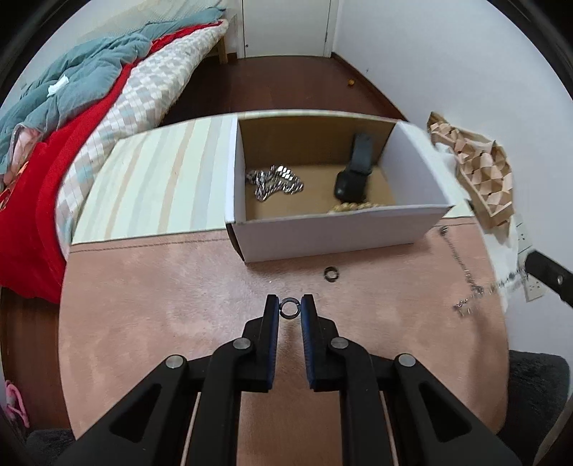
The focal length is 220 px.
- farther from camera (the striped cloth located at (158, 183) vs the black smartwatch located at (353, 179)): The striped cloth
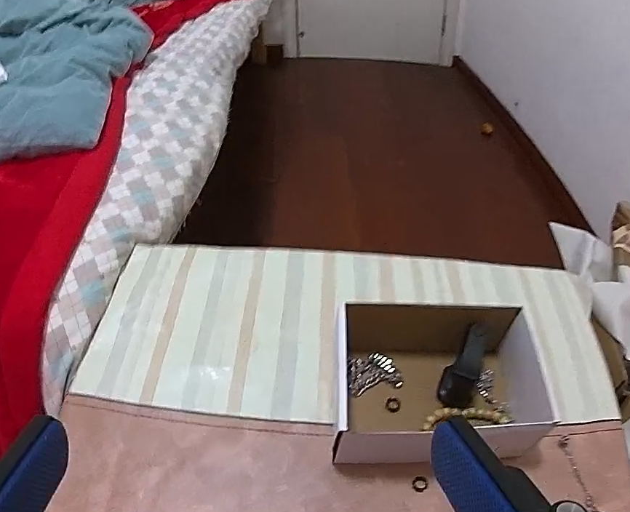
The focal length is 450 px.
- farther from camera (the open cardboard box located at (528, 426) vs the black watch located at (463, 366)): The black watch
